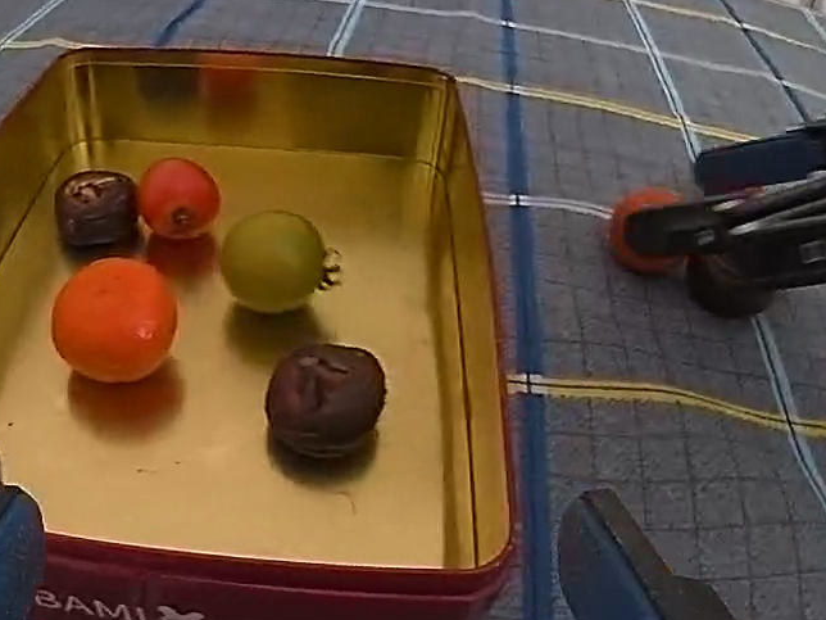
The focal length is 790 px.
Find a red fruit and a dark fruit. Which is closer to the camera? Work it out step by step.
Red fruit: pixel (176, 193), depth ≈ 29.3 cm
Dark fruit: pixel (326, 396), depth ≈ 22.5 cm
Compare the depths: 22.5 < 29.3
Closer to the camera: dark fruit
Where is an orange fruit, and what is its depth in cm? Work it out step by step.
Pixel: (112, 313)
Opposite edges: (51, 320), (177, 320)
Size in the image = 177 - 51 = 126 px
Real size ≈ 4.0 cm
Distance = focal length · real size / size in the image = 790 · 4.0 / 126 = 25.1 cm
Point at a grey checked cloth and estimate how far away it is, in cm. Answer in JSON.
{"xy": [817, 458], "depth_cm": 23.1}
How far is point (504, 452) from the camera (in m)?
0.180
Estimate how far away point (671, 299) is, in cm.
29.6
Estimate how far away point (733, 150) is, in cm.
28.2
